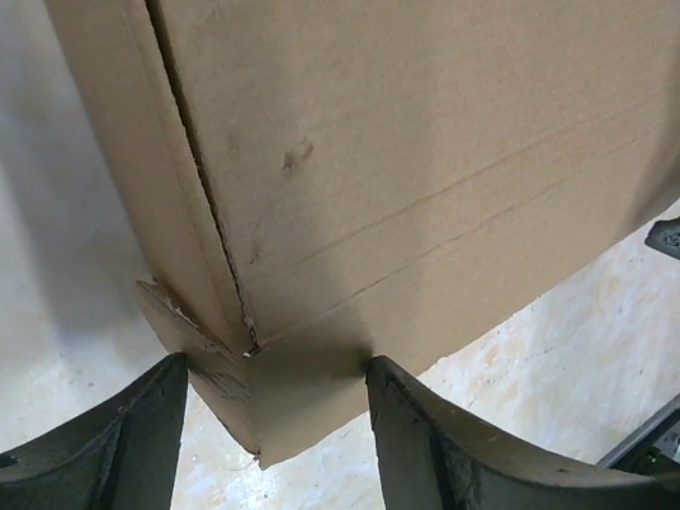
Looking at this frame, how far are the fingertips from the brown box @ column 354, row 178 (cm)? Answer: 6.3
